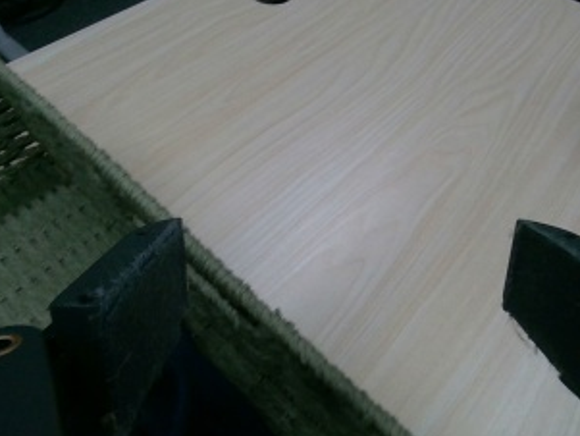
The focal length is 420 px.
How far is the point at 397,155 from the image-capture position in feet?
1.114

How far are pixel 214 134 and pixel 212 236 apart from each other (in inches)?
3.87

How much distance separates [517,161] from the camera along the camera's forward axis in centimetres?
34.0

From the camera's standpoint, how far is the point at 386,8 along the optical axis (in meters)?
0.459

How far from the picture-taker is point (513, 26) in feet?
1.475

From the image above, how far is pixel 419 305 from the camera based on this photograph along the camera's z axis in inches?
10.61

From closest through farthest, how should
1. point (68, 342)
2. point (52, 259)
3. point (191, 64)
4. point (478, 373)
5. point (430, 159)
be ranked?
1. point (68, 342)
2. point (478, 373)
3. point (52, 259)
4. point (430, 159)
5. point (191, 64)

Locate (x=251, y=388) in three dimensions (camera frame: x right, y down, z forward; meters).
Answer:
(-0.019, 0.084, 0.207)

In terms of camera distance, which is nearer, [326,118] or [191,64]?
[326,118]

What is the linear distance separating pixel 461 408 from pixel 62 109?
376 millimetres

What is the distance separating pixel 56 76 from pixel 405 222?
333 mm

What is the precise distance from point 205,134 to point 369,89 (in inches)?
6.11

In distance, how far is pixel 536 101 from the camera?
0.383 metres

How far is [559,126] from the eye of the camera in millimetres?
366

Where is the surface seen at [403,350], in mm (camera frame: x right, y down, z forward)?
(70, 81, 254)

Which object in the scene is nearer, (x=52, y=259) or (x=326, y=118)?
(x=52, y=259)

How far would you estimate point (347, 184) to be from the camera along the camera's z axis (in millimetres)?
321

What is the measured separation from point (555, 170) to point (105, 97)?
1.278 feet

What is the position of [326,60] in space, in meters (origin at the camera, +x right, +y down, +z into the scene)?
(0.036, -0.153, 0.405)

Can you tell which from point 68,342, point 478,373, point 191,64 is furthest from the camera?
point 191,64

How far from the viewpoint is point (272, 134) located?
0.350m

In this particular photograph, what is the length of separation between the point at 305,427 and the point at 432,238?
0.168 metres
